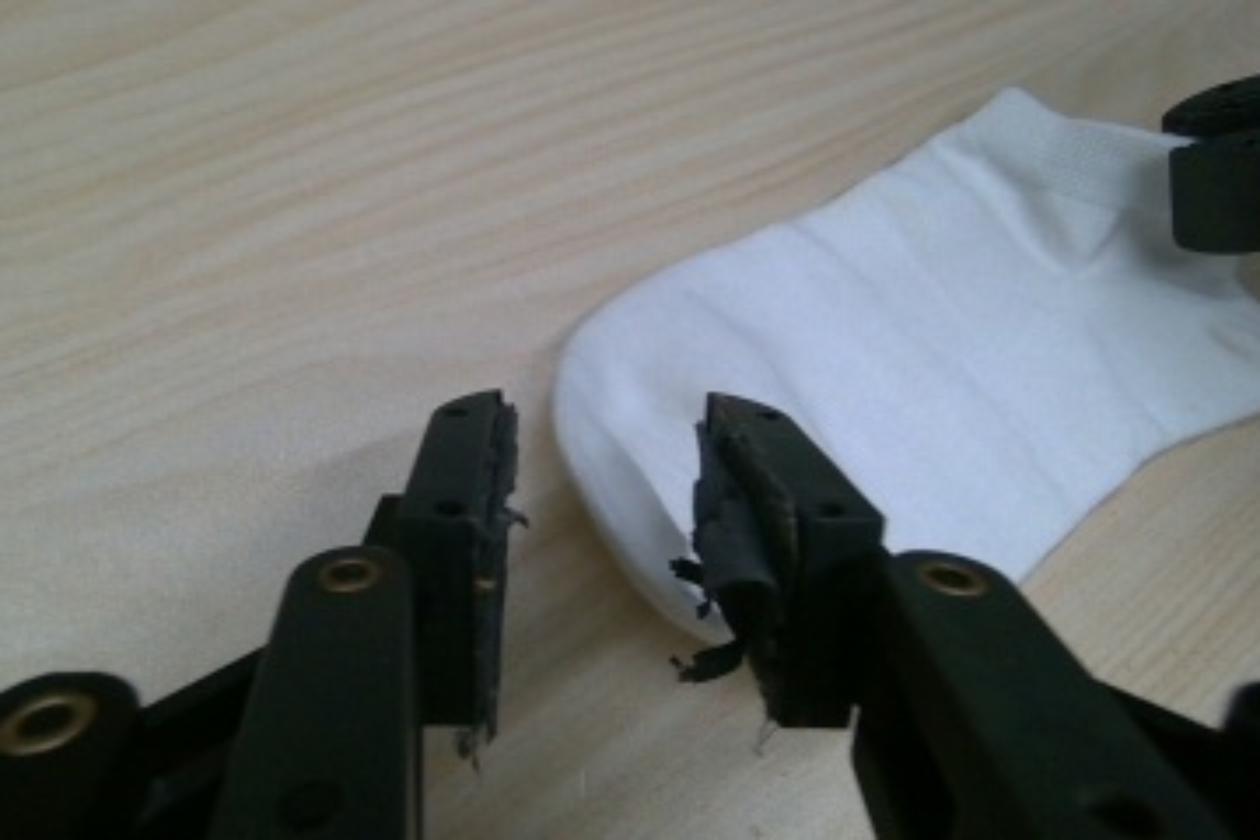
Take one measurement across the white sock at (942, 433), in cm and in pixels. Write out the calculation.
True size ≈ 8.5 cm
Edge pixels: (824, 207), (1018, 576)
Apparent size = √((1018 - 824)² + (576 - 207)²) = 417 px
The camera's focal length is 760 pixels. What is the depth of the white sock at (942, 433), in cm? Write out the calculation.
Distance from the camera = focal length × true size / apparent size = 760 × 8.5 / 417 = 15.5 cm
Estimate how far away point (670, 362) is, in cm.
12.9
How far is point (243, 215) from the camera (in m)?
0.14
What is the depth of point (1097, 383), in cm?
16.4
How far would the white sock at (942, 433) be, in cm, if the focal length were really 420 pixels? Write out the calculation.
Distance from the camera = focal length × true size / apparent size = 420 × 8.5 / 417 = 8.6 cm
